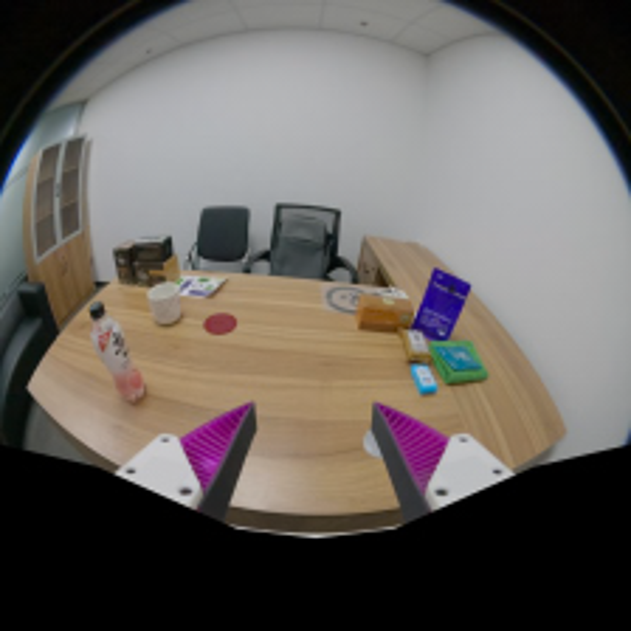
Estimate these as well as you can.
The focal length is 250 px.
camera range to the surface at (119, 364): 31.4 cm.
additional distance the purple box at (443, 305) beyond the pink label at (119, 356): 31.1 cm.
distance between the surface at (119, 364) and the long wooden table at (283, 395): 31.7 cm.
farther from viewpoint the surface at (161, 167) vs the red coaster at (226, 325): The surface at (161, 167).
